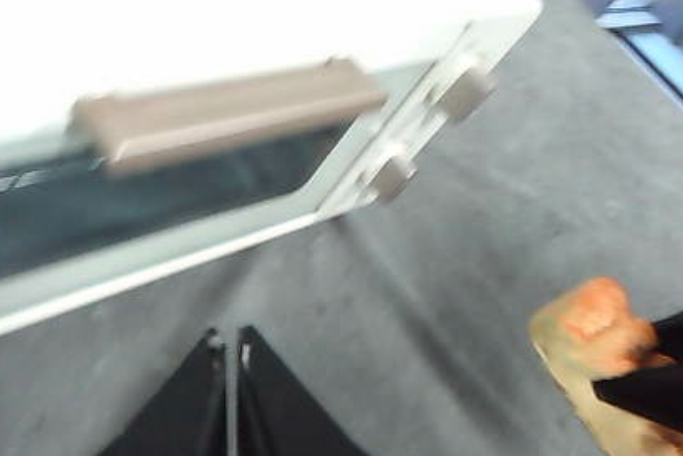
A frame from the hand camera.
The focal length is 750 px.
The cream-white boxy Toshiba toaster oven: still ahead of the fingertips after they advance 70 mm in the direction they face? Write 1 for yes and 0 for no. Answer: 1
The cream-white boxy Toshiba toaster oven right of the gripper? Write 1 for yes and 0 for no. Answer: 0
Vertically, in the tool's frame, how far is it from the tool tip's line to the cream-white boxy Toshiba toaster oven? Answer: 26 mm up
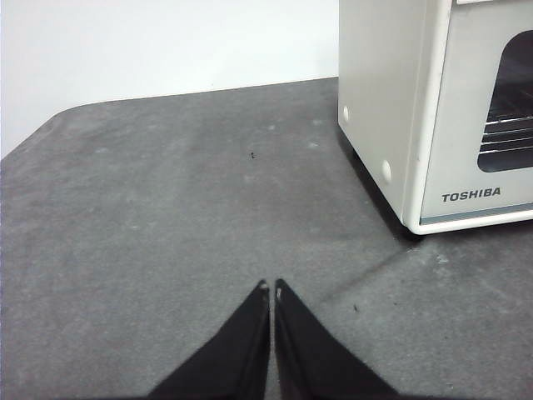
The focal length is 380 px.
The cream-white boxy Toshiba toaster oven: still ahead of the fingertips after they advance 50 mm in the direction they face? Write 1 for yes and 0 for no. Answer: 1
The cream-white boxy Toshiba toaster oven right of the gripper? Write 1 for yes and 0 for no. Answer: 1
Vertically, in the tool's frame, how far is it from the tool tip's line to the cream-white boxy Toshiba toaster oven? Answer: 64 mm up
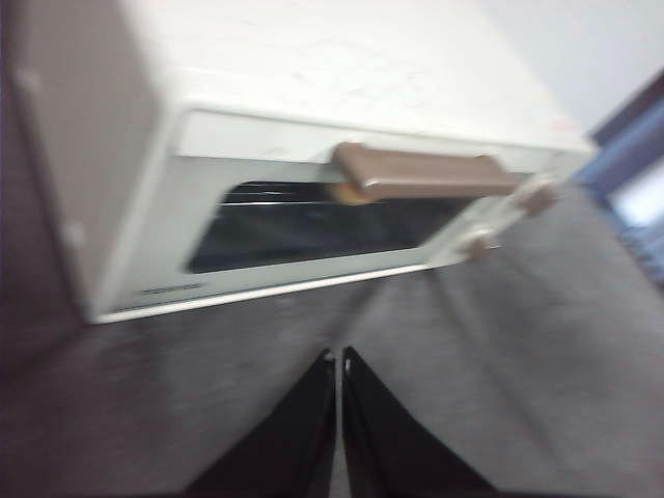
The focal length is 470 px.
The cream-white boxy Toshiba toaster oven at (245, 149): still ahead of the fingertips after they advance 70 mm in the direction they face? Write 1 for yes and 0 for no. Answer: 1
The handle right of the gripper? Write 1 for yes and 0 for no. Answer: 1
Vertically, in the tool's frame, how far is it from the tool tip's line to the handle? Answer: 28 mm up
